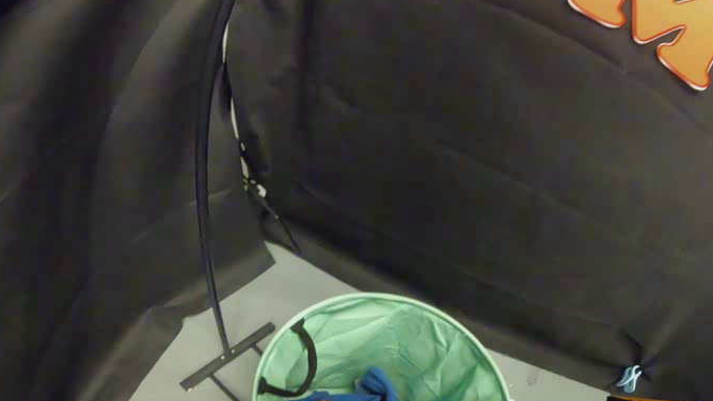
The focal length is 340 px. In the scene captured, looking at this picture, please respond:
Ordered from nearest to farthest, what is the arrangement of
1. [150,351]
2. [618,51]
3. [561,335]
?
[618,51], [150,351], [561,335]

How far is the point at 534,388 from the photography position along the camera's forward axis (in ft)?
2.895

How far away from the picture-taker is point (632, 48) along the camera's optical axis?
1.313 ft

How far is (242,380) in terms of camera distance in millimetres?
736

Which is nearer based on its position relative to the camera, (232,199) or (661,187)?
(661,187)

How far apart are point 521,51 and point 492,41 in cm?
5.7

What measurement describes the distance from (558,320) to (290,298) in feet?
2.806

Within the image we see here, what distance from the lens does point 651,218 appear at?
555 millimetres

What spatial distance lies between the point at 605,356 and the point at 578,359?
4.10 inches

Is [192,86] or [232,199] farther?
[232,199]

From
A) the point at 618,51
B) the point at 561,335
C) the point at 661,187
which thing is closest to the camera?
the point at 618,51

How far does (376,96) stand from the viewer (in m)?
0.701

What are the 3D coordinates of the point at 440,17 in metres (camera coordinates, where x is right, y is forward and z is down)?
(0.135, 0.530, -0.396)

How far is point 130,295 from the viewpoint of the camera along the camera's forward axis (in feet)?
2.398

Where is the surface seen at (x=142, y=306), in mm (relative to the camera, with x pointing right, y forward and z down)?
(-622, 774, 301)

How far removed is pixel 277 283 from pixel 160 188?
520 millimetres

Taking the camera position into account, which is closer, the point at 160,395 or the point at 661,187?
the point at 661,187

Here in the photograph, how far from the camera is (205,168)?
17.60 inches

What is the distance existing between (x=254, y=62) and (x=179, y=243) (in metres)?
0.567

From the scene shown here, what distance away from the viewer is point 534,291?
81.2cm

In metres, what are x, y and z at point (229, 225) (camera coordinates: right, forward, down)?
(-0.381, 0.953, 0.073)

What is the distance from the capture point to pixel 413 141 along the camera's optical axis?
2.384 feet

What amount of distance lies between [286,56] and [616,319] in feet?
4.009
